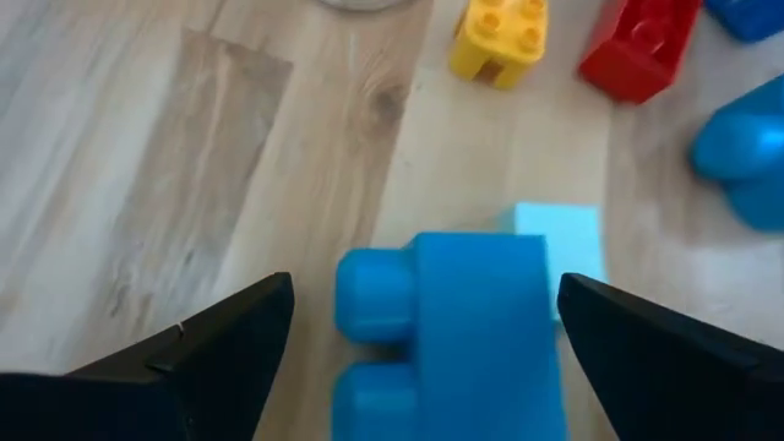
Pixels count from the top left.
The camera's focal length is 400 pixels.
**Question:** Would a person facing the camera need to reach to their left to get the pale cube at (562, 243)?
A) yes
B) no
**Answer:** A

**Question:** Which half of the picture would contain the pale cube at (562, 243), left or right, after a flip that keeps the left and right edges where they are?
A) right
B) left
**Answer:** A

